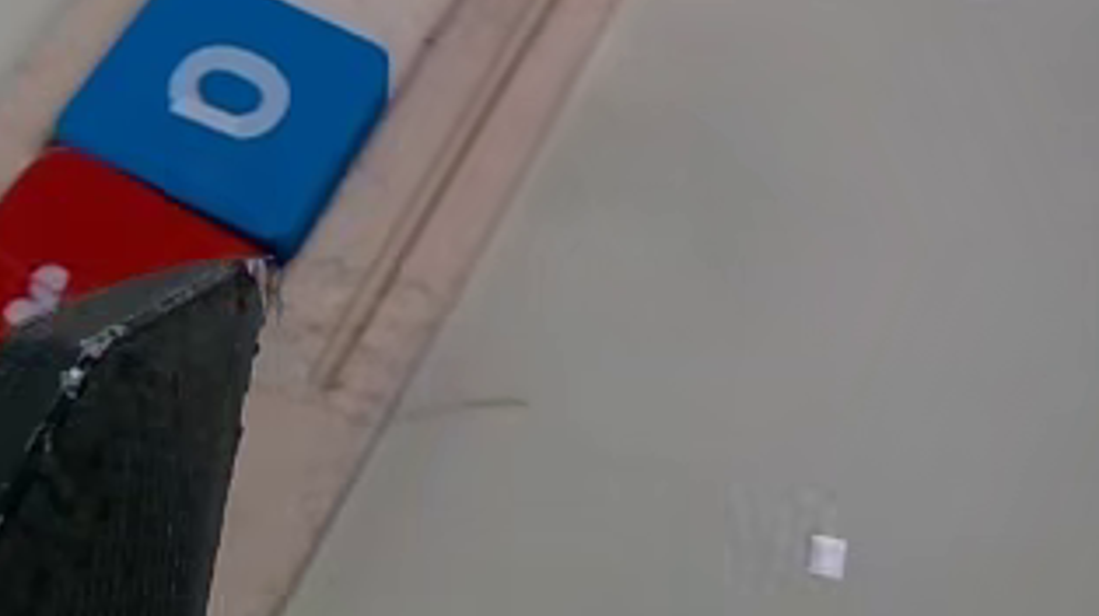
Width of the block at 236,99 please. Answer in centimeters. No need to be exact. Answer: 3 cm
